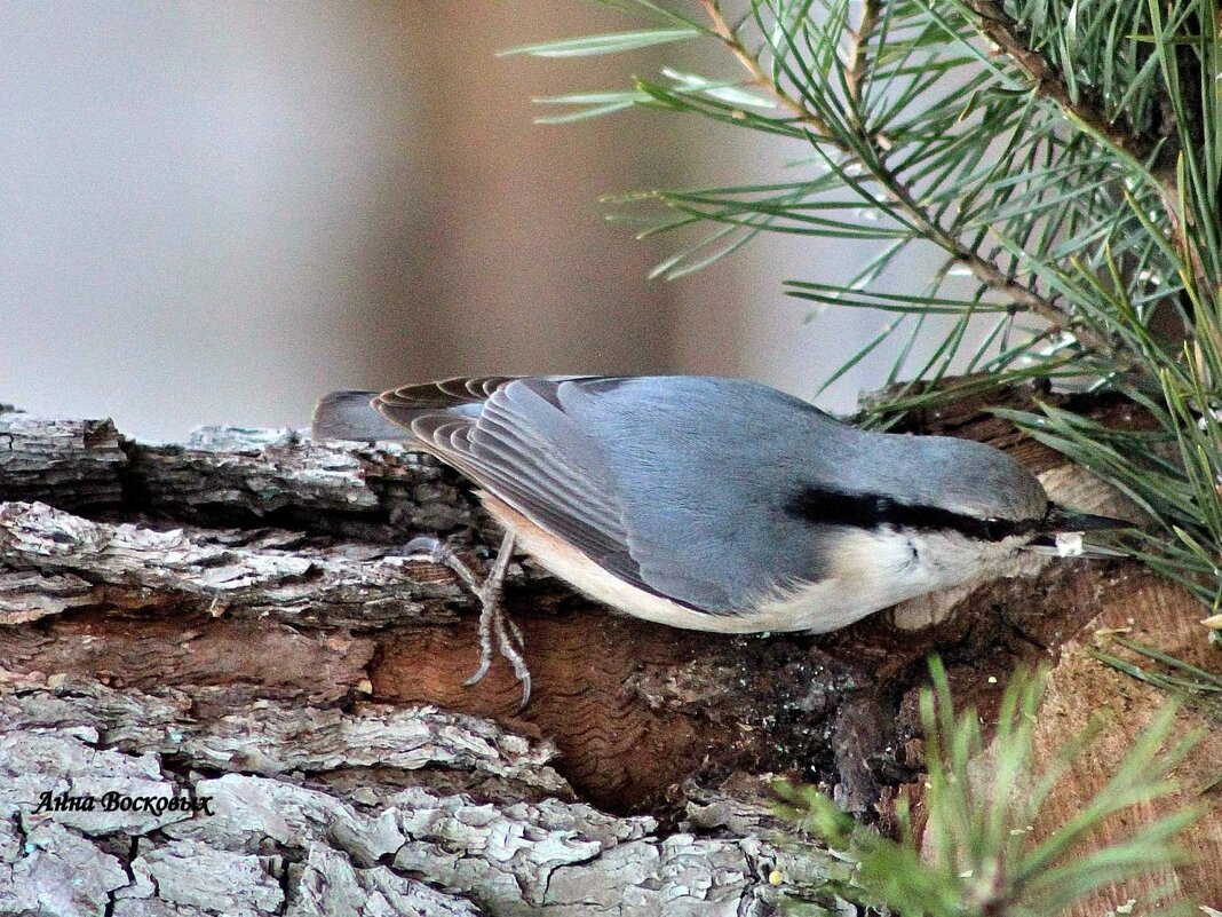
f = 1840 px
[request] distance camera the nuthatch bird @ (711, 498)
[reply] 30.9 cm
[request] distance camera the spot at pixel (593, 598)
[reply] 30.0 cm
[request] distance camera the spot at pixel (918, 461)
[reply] 29.6 cm
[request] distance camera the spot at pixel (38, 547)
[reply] 27.4 cm
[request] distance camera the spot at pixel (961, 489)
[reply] 29.2 cm
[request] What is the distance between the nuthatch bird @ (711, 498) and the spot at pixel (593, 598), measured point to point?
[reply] 2.7 cm
